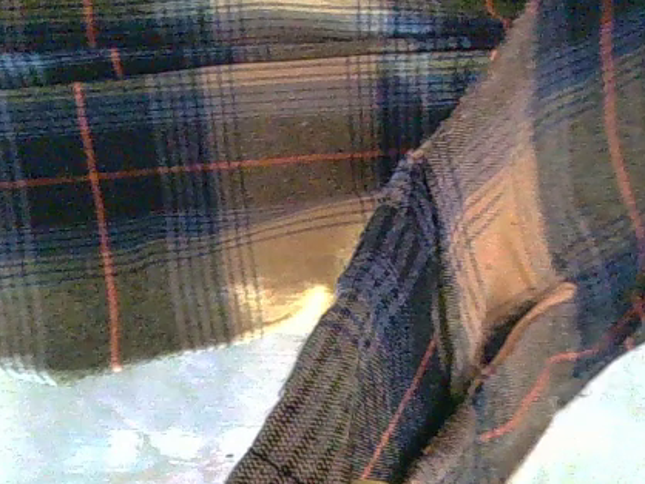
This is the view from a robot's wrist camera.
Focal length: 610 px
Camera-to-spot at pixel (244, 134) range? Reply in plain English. 20.1 cm, roughly.
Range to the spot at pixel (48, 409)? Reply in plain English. 21.8 cm, roughly.
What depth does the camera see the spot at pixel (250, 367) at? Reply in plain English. 22.3 cm or so.
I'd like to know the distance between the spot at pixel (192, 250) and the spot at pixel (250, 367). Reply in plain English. It comes to 5.1 cm.
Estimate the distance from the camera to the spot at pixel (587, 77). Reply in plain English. The camera is 19.0 cm from the spot at pixel (587, 77).
